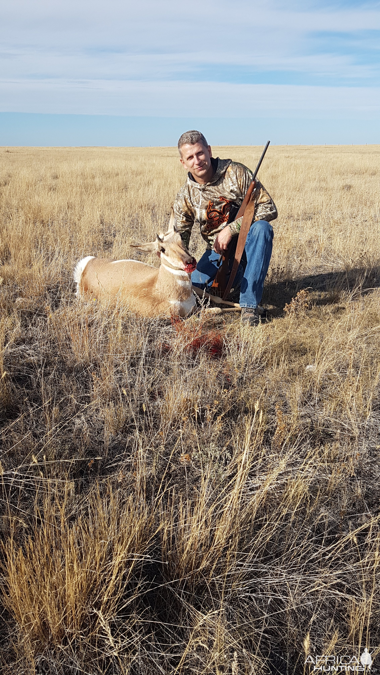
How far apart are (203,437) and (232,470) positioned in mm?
398

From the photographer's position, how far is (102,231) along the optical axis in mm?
8492

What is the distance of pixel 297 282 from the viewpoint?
20.1ft

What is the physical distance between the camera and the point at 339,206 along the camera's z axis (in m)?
10.7

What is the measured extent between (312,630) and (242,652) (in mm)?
347

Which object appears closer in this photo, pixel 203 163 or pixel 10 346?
pixel 10 346

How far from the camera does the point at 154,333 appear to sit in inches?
166

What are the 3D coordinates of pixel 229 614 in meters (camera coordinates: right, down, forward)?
(0.17, 1.17, 1.79)

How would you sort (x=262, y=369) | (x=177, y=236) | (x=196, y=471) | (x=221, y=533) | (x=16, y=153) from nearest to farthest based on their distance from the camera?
(x=221, y=533) → (x=196, y=471) → (x=262, y=369) → (x=177, y=236) → (x=16, y=153)

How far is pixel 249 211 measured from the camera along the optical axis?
4594mm

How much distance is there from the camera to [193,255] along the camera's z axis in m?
6.95

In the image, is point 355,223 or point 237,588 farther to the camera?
point 355,223

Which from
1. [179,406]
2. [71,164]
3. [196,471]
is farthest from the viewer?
[71,164]

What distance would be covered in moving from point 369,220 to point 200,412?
7.79 metres

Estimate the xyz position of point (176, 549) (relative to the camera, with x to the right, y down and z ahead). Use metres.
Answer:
(-0.07, 1.01, 2.01)

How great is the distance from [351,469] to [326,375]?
1.19 m

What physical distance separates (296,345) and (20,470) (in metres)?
2.78

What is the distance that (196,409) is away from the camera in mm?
2820

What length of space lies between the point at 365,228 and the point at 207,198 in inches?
179

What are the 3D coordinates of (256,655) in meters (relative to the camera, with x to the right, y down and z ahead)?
(0.25, 1.22, 1.63)

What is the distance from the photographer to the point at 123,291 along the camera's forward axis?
464 cm

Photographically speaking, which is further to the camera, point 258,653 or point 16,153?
point 16,153

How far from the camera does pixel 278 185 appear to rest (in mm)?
13477
